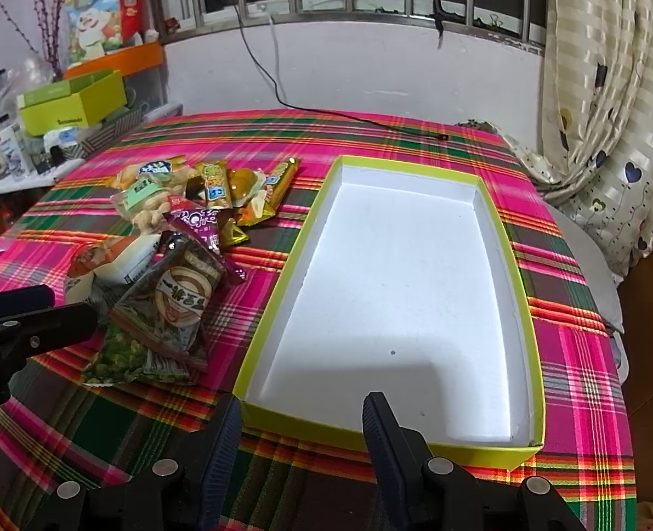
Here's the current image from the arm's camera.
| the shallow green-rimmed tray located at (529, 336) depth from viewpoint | 0.169 m |
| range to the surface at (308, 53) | 0.741 m |
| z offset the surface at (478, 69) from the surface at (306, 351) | 0.456 m |
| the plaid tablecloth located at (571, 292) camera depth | 0.242 m |
